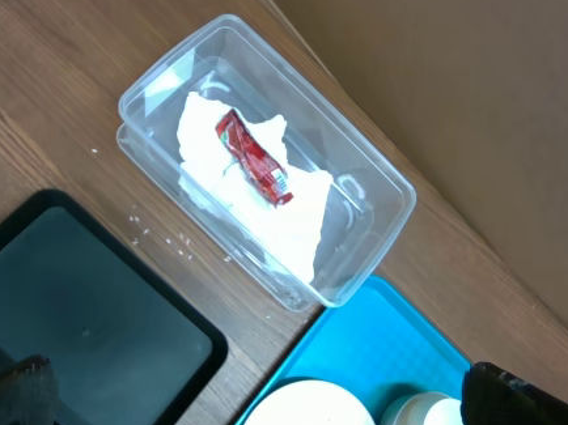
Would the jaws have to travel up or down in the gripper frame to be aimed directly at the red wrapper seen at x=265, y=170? down
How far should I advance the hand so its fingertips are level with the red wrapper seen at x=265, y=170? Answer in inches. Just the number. 17.3
